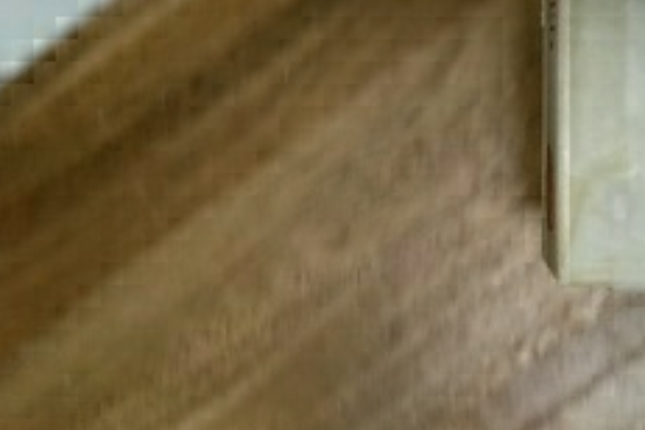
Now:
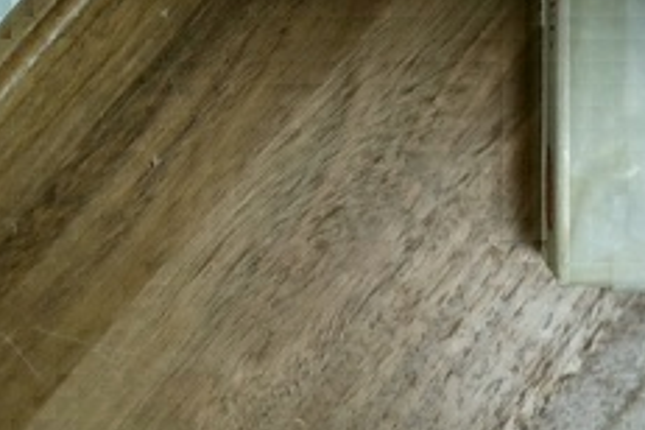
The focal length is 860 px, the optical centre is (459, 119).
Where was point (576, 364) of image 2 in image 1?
[592, 314]
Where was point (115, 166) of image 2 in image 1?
[250, 62]
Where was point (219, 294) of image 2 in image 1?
[310, 186]
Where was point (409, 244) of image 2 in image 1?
[474, 182]
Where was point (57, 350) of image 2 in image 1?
[173, 200]
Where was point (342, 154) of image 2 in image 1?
[435, 95]
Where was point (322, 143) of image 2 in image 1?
[421, 82]
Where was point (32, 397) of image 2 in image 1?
[146, 233]
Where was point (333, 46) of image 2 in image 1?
[448, 1]
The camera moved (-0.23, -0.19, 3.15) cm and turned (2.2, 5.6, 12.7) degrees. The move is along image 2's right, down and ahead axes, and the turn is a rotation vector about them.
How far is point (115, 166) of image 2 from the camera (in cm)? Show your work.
In image 1: (250, 62)
Lens distortion: small
Corrected for the turn = (250, 62) rotated by (-2.2, -5.6, -12.7) degrees = (155, 152)
Shift in x = 155 - 115 = 40 px
Pixels from centre = 155 - 459 = -304 px
Depth = (focal length * move right - pixels from centre * move ahead) / shift = (860 * (-0.23) - (-304) * 3.15) / 40 = (-197.8 - (-957.6)) / 40 = 759.8 / 40 = 19.0 cm
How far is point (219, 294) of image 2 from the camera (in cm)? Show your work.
In image 1: (310, 186)
Lens distortion: small
Corrected for the turn = (310, 186) rotated by (-2.2, -5.6, -12.7) degrees = (244, 262)
Shift in y = 262 - 294 = -32 px
Pixels from centre = 262 - 119 = 143 px
Depth = (focal length * move down - pixels from centre * move ahead) / shift = (860 * (-0.19) - 143 * 3.15) / (-32) = (-163.4 - 450.45) / (-32) = -613.85 / (-32) = 19.2 cm
